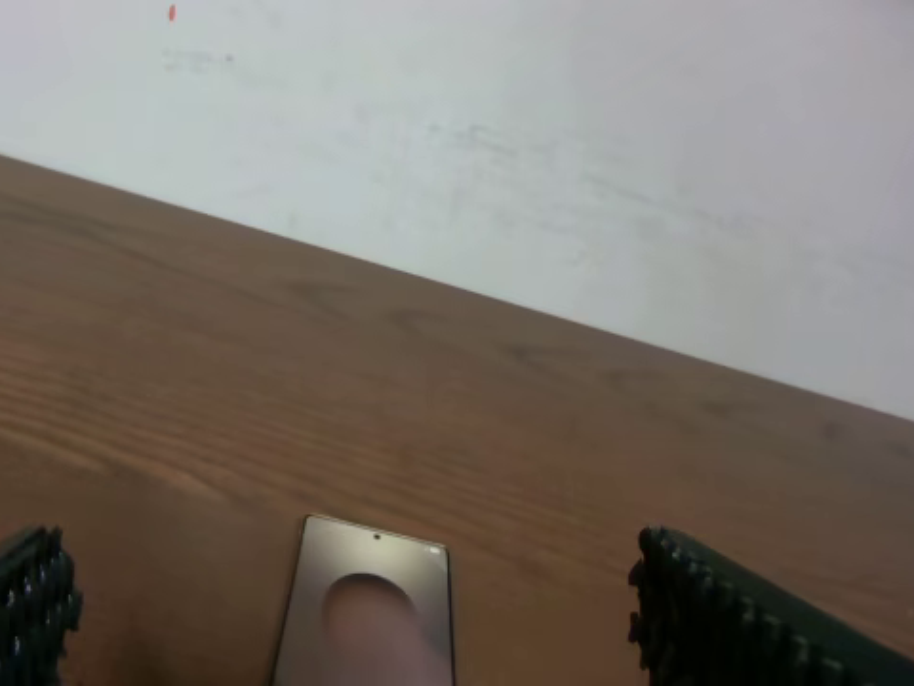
Is the phone near (366, 637) inside 50cm of the manipulator's finger tips? Yes.
